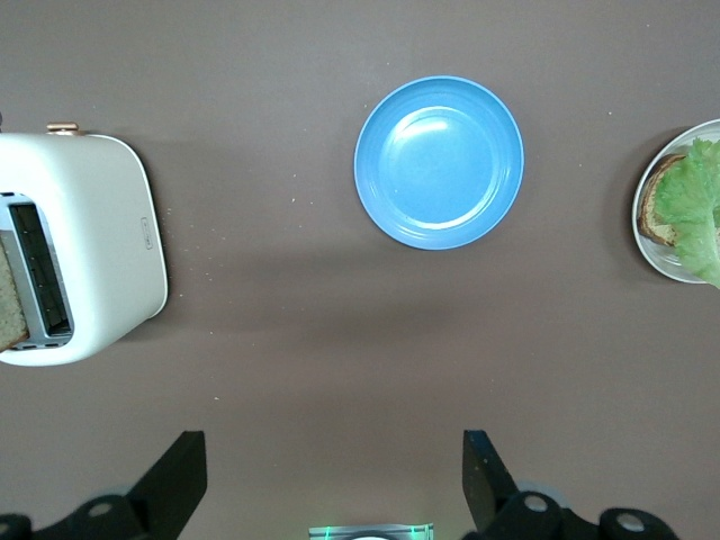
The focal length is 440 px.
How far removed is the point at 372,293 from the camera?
0.575 meters

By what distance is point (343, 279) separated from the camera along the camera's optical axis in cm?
57.0

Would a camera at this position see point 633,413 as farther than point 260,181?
Yes

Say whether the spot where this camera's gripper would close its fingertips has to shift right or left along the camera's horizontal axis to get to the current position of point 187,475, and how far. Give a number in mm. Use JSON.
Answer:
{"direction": "left", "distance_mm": 45}

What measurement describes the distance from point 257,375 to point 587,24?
0.596m

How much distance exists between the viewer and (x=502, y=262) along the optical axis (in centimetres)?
56.2

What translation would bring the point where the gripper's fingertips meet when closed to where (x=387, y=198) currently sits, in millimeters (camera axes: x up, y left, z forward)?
(156, -40, 371)

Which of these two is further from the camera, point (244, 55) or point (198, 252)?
point (198, 252)

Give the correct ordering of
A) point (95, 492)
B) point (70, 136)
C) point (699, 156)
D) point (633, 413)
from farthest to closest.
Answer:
point (95, 492), point (633, 413), point (699, 156), point (70, 136)

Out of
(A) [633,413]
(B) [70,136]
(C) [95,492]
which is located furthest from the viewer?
(C) [95,492]

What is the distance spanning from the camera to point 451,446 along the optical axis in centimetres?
63.5

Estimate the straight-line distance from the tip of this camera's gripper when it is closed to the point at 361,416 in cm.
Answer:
48.1

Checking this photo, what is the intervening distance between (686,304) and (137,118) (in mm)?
739

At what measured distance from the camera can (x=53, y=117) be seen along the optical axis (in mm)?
519

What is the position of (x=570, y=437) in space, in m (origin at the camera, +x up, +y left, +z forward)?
(-0.236, -0.301, 0.629)

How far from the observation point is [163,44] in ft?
1.631

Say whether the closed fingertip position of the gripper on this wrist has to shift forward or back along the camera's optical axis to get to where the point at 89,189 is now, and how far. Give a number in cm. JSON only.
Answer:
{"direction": "forward", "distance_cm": 25.3}

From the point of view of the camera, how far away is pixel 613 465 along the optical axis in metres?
0.642

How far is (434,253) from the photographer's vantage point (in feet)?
1.838

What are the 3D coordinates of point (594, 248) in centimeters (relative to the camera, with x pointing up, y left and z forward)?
(3.5, -29.6, 55.6)

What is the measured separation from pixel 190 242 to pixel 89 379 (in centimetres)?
25.8

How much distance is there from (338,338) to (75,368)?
1.226 feet

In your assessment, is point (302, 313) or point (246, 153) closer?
point (246, 153)

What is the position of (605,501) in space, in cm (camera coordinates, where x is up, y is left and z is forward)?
(-34.5, -36.9, 65.9)

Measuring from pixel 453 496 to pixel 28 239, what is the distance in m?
0.638

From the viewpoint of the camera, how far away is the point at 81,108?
516 millimetres

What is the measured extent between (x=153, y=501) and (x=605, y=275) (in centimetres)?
58.8
